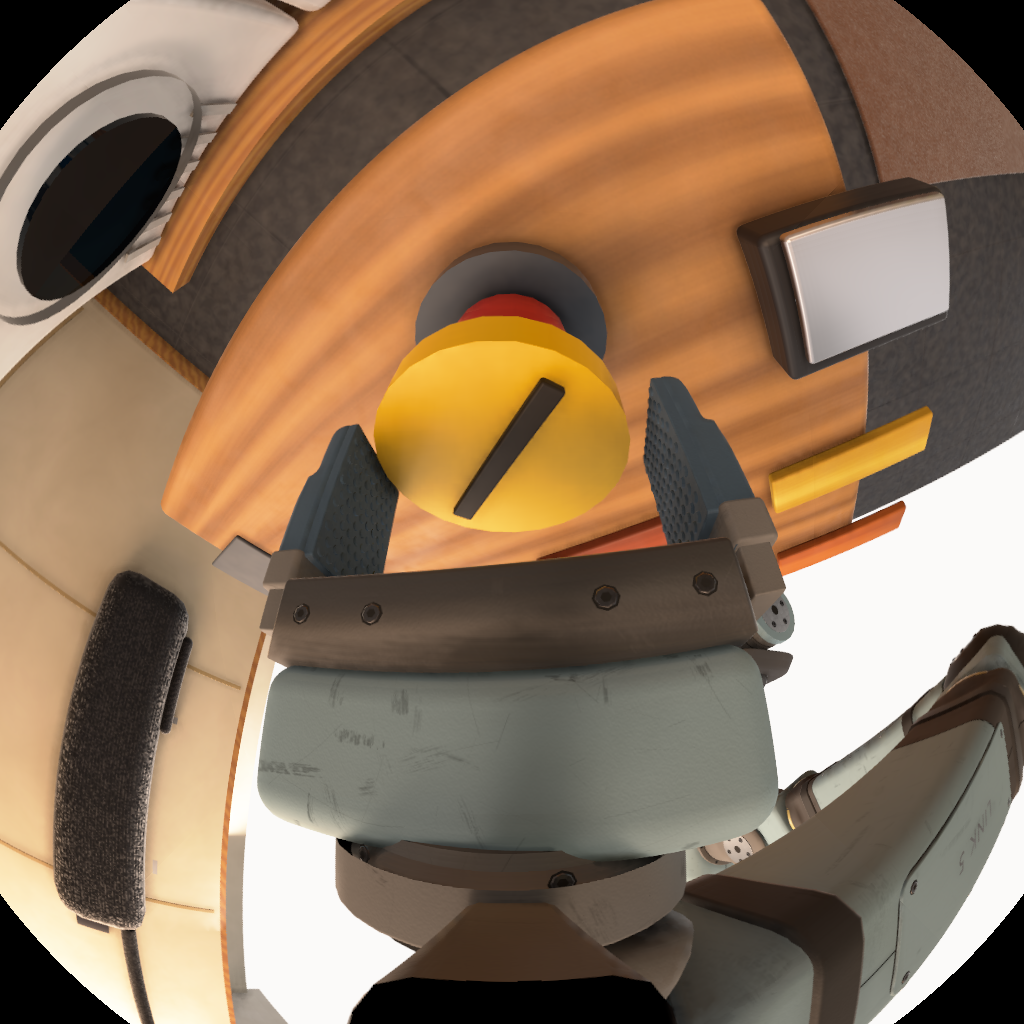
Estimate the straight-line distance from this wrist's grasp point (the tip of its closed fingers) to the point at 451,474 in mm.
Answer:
23

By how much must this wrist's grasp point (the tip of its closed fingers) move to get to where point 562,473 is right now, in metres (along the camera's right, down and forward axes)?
(0.019, 0.011, 0.002)

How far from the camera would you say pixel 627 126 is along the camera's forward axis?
0.102 metres

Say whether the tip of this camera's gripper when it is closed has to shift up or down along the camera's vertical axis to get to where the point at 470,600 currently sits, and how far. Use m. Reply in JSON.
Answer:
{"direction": "down", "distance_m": 0.040}

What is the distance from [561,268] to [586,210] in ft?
0.118

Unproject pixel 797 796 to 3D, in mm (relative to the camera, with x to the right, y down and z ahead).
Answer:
(346, 344, 282)

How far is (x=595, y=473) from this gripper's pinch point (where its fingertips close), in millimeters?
32

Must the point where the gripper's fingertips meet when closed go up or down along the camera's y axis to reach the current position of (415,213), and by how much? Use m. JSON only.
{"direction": "up", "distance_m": 0.118}

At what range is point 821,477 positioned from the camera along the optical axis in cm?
24.9

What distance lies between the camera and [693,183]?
0.119 metres

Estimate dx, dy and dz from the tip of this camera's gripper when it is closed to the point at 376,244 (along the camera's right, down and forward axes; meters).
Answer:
(-0.066, -0.110, 0.023)

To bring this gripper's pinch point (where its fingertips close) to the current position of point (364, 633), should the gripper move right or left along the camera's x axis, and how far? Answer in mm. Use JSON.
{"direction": "left", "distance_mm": 26}

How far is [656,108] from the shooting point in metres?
0.092

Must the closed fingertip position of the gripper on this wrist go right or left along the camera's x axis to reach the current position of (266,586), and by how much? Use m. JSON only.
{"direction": "left", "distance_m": 0.062}

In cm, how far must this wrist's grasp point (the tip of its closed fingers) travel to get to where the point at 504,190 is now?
12.2

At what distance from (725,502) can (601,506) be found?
237 millimetres

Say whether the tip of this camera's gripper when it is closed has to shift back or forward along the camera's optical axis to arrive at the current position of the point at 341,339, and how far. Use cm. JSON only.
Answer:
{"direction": "forward", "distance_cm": 6.7}

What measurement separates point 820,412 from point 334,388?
343 mm

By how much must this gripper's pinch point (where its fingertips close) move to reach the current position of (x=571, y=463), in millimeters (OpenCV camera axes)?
(21, 8, -2)

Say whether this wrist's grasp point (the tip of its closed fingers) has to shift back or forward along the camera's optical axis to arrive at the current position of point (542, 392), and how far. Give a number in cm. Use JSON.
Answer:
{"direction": "back", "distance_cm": 2.7}
